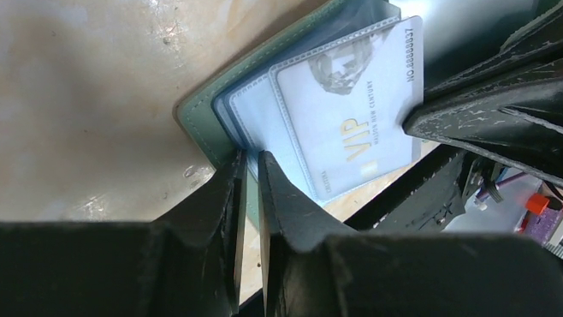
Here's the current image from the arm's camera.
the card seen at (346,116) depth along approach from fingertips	15 millimeters
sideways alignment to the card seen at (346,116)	Right by 40 millimeters
